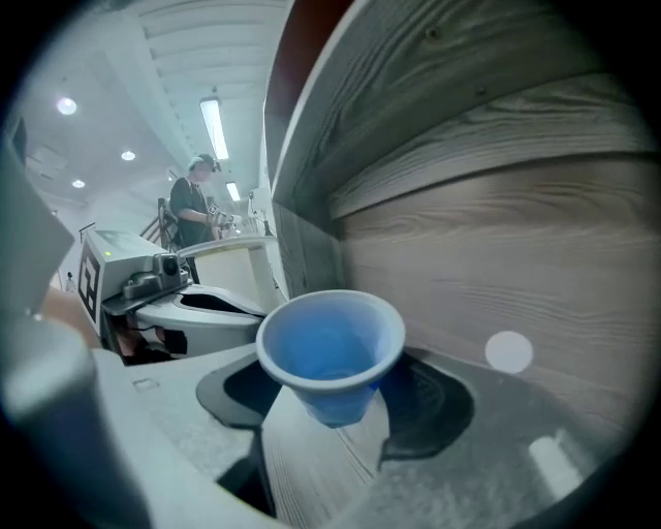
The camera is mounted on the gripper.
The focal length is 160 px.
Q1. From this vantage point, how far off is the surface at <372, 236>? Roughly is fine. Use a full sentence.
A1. The surface at <372, 236> lies at roughly 244 millimetres from the camera.

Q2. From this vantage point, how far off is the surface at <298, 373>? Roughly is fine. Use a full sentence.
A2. The surface at <298, 373> lies at roughly 84 millimetres from the camera.

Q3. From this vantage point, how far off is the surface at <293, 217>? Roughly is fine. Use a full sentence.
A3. The surface at <293, 217> lies at roughly 301 millimetres from the camera.

